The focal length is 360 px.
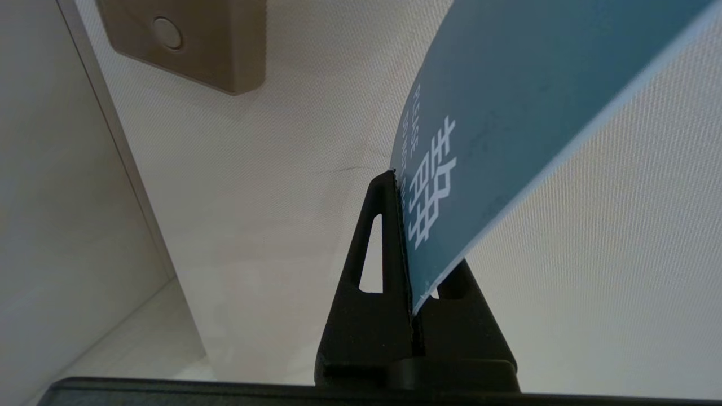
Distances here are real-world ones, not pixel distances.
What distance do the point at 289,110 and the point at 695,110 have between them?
16.4 centimetres

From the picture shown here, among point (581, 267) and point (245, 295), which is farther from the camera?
point (245, 295)

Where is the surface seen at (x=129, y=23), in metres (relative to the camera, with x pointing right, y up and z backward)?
(-0.106, 0.082, -0.163)

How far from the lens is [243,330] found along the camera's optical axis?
43.7 cm

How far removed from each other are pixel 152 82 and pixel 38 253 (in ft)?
1.961

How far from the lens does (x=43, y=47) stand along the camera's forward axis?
1.514ft

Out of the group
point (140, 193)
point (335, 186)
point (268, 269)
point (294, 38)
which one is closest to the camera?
point (294, 38)

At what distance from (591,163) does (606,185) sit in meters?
0.011

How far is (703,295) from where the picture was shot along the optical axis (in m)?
0.171

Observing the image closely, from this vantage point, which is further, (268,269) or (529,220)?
(268,269)

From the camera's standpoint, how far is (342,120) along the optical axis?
17.4cm

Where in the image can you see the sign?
(507, 107)

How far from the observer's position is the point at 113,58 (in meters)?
0.205

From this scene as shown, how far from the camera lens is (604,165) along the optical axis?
145 millimetres

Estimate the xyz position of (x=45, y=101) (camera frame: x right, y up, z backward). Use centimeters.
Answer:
(-43.8, 14.2, -49.4)

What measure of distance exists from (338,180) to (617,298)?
0.161 m

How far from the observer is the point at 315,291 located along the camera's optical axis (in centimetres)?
30.4

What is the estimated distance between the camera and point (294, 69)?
0.546 ft
